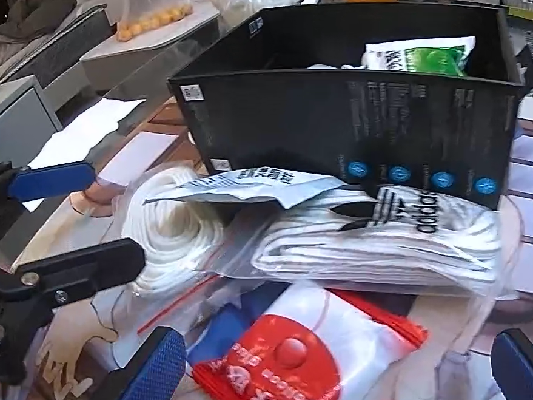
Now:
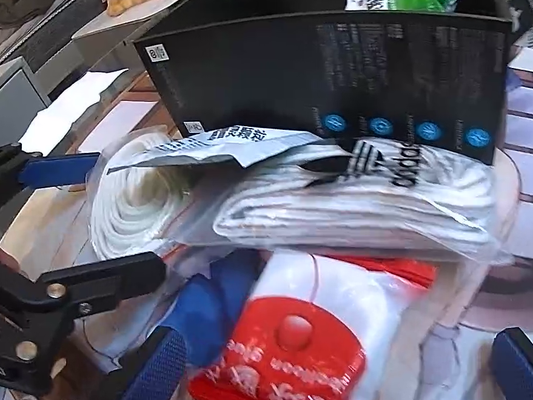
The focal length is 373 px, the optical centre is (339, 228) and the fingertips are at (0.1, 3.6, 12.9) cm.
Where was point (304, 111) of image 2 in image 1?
[328, 157]
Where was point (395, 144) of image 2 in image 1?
[413, 192]
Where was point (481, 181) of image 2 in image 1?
[490, 227]
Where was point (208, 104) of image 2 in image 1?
[237, 144]
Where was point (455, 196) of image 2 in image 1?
[468, 241]
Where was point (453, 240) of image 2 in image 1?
[466, 279]
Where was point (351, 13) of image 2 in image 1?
[381, 72]
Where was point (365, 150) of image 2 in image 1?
[388, 196]
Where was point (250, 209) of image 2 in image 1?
[287, 247]
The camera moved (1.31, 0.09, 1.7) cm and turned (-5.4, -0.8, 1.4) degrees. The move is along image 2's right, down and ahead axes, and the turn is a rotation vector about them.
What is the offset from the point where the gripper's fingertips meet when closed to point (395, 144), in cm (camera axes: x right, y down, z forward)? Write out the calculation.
Same point in image 1: (413, 192)
Lens distortion: small
Corrected for the turn = (413, 192) rotated by (5.4, 0.8, -1.4) degrees = (418, 154)
Disparity in x = 418 - 395 = 23 px
Pixels from centre = 418 - 339 = 79 px
Depth = (focal length × move right - pixels from centre × move ahead) / disparity = (373 × 1.31 - 79 × 1.7) / 23 = (488.63 - 134.3) / 23 = 354.33 / 23 = 15.4 cm
Right of the camera = (x - centre x) × depth / focal length = (395 - 339) × 15.4 / 373 = 2.3 cm
Down from the camera = (y - centre y) × depth / focal length = (144 - 228) × 15.4 / 373 = -3.5 cm
From the fingertips = (right, down, depth) - fingertips = (2.3, -3.5, 15.4) - (0.1, 3.6, 12.9) = (2.2, -7.1, 2.5) cm
Between the fingers? no
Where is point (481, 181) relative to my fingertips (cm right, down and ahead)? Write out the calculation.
Same point in image 1: (490, 227)
Lens distortion: too large to triangulate
Estimated depth ≈ 12.0 cm
Right of the camera ≈ 4.8 cm
Down from the camera ≈ -1.6 cm
From the fingertips = (right, down, depth) - fingertips = (4.8, -1.6, 12.0) - (0.1, 3.6, 12.9) = (4.7, -5.2, -0.9) cm
Between the fingers? no
